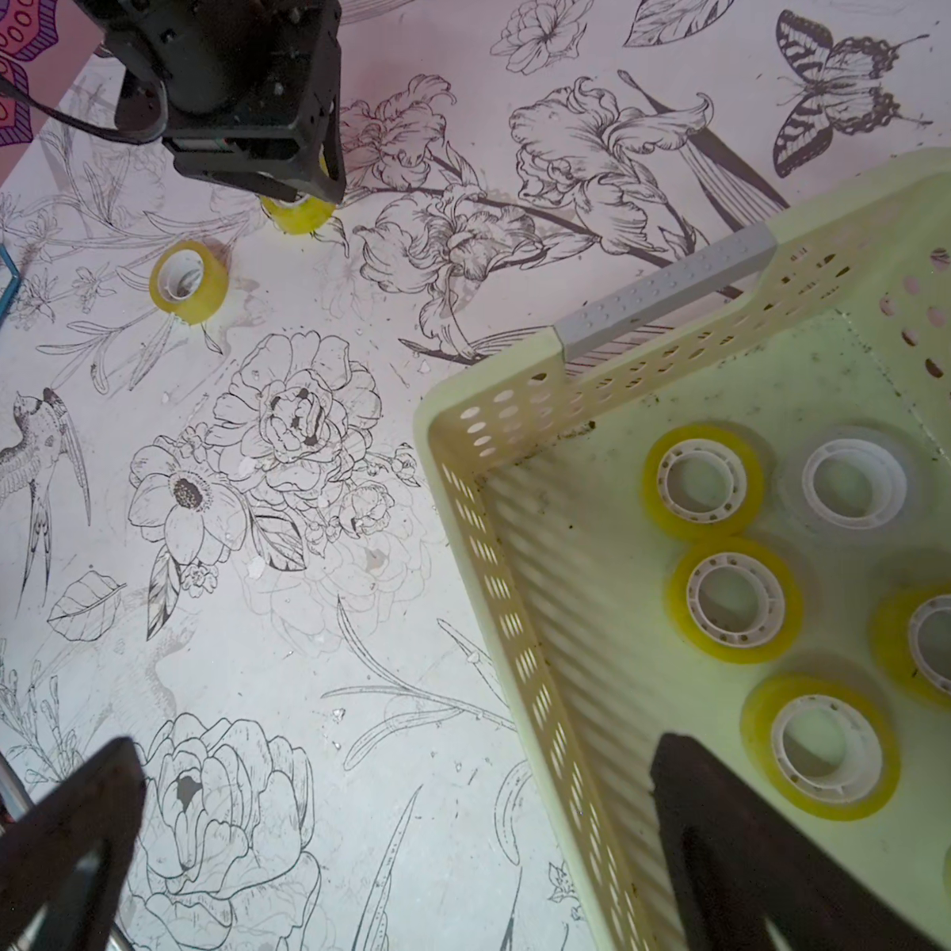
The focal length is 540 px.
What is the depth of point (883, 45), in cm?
27.7
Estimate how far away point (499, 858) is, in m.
0.24
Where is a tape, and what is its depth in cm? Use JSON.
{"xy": [849, 790], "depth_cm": 20.9}
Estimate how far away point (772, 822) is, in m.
0.07
